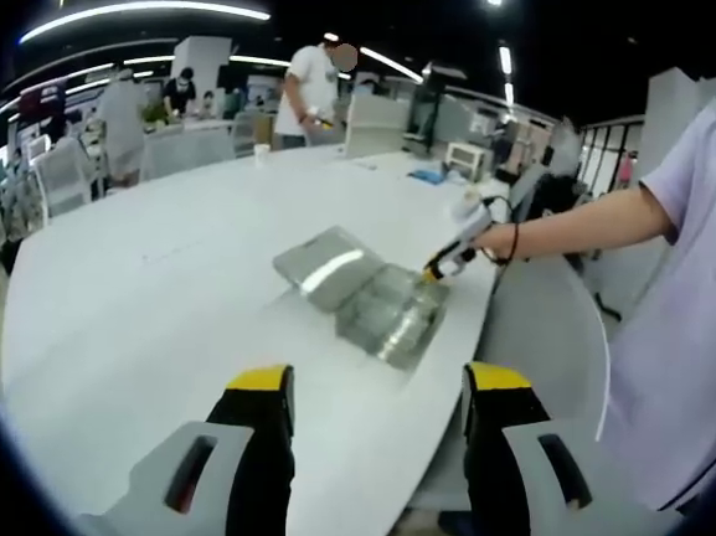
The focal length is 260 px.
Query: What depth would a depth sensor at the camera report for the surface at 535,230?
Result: 32.5 centimetres
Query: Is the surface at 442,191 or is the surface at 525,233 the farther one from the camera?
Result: the surface at 442,191
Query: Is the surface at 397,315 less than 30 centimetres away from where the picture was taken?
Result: no
